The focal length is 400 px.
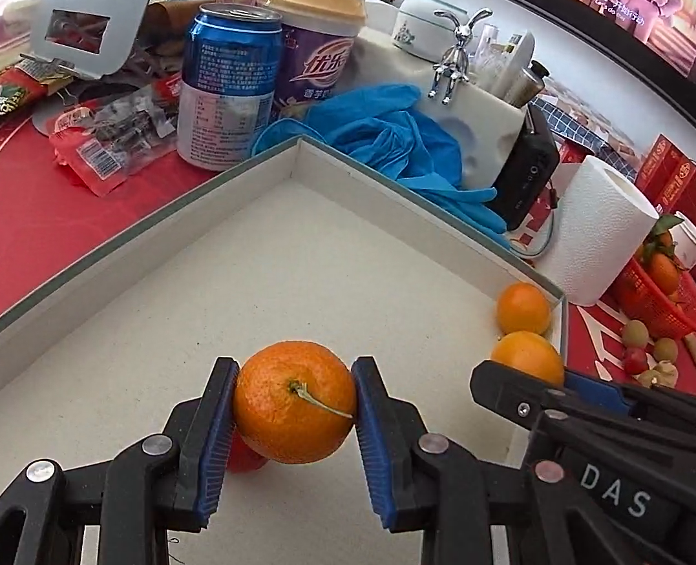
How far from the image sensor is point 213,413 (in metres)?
0.09

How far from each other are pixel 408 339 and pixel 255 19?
19.8cm

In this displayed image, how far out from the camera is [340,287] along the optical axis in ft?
0.70

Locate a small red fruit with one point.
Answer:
(247, 456)

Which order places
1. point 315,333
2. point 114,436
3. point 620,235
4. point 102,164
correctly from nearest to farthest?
point 114,436
point 315,333
point 102,164
point 620,235

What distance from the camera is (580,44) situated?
52.73 inches

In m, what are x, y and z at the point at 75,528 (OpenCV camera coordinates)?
(-0.053, 0.052, 0.055)

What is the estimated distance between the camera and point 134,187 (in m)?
0.22

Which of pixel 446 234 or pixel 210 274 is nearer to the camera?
pixel 210 274

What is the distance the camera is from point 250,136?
240mm

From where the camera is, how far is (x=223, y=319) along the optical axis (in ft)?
0.58

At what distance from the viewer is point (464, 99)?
0.27m

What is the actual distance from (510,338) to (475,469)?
104 millimetres

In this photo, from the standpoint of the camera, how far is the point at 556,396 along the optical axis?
11.9 cm

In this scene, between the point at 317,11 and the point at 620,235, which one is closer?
the point at 317,11

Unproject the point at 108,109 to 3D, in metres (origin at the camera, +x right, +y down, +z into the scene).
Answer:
(-0.170, -0.127, 0.229)

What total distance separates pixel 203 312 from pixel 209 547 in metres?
0.10

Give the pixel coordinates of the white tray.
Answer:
(97,275)

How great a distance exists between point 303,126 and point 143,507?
25.9 cm
